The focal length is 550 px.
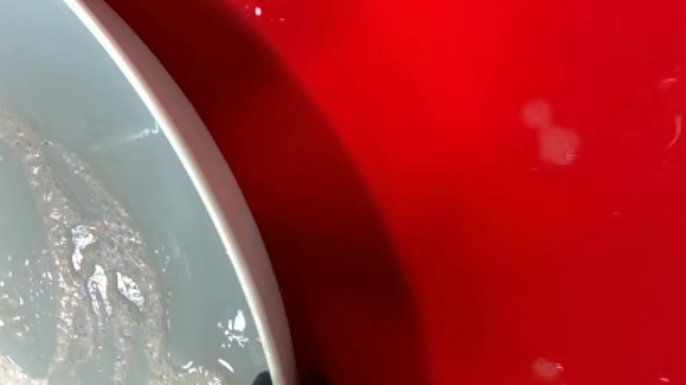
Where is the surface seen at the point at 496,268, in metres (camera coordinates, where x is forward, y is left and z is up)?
(0.078, -0.021, -0.011)

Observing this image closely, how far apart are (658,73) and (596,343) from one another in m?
0.036

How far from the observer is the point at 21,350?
0.108 meters

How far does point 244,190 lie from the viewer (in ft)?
0.294

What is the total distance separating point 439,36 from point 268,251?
4.2cm

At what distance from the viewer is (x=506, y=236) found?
76mm

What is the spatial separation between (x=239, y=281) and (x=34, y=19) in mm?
55

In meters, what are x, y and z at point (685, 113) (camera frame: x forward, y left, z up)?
(0.066, -0.039, 0.009)

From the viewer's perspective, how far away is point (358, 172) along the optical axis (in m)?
0.081

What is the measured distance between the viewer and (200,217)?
3.39 inches

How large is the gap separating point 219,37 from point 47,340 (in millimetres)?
72

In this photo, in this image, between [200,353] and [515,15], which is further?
[200,353]

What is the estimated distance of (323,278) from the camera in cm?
8.8

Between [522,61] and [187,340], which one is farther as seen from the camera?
[187,340]

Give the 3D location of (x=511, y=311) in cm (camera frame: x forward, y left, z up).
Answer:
(7.9, -2.4, -1.7)

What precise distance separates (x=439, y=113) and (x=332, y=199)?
0.021 meters

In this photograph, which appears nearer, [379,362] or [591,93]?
[591,93]

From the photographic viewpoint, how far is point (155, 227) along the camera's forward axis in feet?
0.296

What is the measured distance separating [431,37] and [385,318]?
0.139 ft

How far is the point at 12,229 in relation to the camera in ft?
0.329

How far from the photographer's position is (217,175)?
0.276 feet
